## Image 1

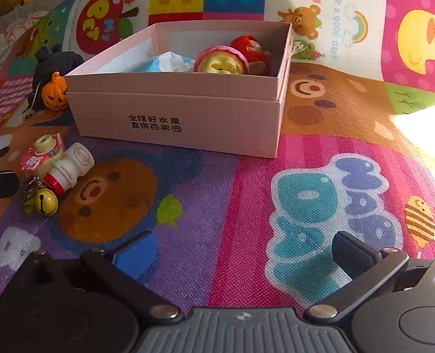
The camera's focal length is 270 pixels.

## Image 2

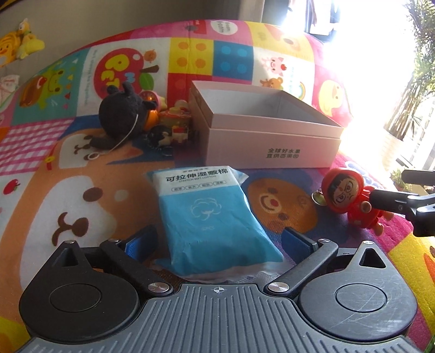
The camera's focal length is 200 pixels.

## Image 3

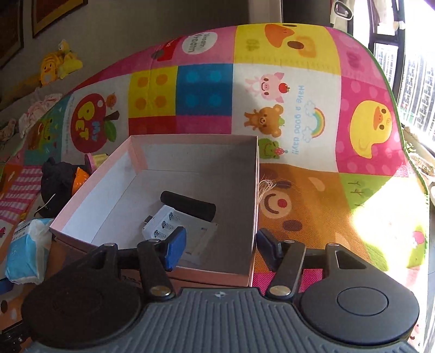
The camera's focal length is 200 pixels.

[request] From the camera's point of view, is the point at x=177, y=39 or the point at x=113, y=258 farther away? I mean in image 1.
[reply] The point at x=177, y=39
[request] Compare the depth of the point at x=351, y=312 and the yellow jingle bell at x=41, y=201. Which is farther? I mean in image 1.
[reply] The yellow jingle bell at x=41, y=201
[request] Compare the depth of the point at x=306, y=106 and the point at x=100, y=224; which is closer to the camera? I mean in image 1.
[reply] The point at x=100, y=224
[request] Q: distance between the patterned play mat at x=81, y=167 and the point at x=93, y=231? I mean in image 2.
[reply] 10.6 cm
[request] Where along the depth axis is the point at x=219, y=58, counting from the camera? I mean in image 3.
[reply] 31.1 cm
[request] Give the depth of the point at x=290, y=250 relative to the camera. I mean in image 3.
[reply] 8.5 cm
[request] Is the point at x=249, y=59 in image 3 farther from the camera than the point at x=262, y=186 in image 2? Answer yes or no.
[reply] Yes
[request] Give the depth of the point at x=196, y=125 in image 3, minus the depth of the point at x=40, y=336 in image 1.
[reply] 30.2 cm
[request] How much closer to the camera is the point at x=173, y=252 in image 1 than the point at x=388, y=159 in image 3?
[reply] 16.1 cm
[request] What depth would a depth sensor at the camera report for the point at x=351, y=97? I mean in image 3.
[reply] 29.4 cm
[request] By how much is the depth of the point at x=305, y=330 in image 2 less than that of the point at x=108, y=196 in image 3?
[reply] 17.7 cm
